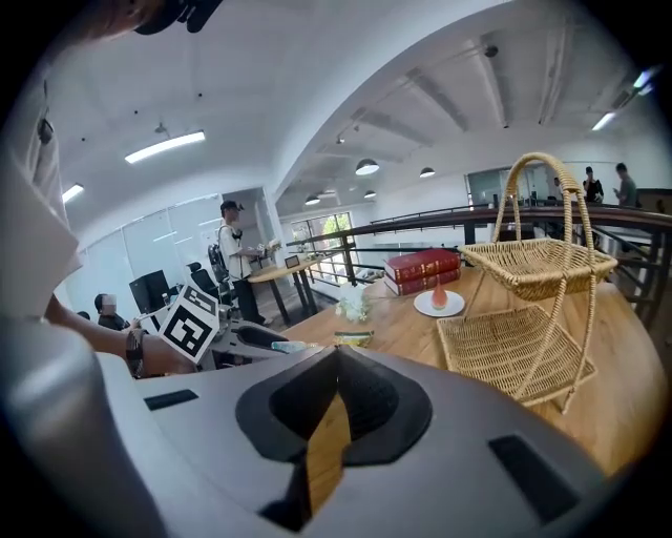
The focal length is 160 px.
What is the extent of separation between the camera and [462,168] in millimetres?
3724

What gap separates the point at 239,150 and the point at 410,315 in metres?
3.943

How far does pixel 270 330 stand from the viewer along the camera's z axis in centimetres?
28.5

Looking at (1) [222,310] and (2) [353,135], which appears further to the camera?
(2) [353,135]

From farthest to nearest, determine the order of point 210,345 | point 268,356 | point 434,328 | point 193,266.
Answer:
point 193,266 > point 434,328 > point 268,356 > point 210,345

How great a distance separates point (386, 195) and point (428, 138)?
8.596ft

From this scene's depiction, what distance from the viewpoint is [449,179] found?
416.5 centimetres

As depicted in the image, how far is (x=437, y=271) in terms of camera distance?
0.527m

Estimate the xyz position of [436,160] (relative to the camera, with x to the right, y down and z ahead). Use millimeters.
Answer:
(3260, -3579, 4139)

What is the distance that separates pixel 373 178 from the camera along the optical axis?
5.666 meters

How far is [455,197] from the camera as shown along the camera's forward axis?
4.291 meters

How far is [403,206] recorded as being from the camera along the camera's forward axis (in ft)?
18.412

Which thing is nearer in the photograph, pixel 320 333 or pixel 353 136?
pixel 320 333

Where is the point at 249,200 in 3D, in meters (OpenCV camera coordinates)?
(-2.029, -1.591, 3.245)

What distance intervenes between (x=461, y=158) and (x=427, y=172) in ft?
4.087

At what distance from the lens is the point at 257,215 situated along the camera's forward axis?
3.431m

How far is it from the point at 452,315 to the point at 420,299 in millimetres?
118

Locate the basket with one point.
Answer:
[522, 316]
